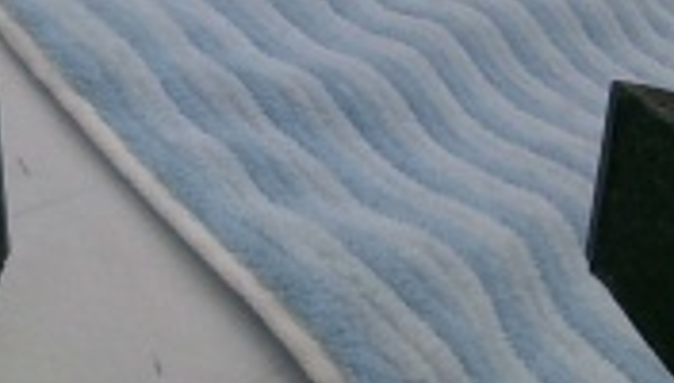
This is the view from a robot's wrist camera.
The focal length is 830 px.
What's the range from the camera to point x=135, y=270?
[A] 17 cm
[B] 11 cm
A
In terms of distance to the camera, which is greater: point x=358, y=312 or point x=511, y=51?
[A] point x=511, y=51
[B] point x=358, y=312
A
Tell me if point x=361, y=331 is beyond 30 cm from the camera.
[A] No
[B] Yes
A
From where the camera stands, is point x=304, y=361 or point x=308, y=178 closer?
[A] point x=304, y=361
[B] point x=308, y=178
A
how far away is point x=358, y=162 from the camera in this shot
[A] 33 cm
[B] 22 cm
B
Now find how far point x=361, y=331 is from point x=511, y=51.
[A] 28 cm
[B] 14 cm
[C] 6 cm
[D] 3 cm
B
